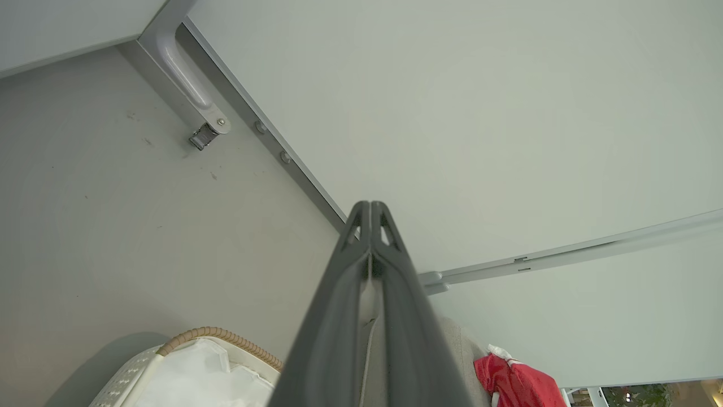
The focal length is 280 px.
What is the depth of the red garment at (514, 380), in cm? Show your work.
Actual size: about 13.7 cm
Endpoints: (479, 380), (553, 380)
Size in pixels = 553 - 479 = 74 px
Distance = focal length * actual size / size in pixels = 280 * 13.7 / 74 = 51.8 cm
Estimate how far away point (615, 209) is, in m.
0.65
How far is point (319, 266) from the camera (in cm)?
77.0
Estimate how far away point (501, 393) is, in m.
0.52
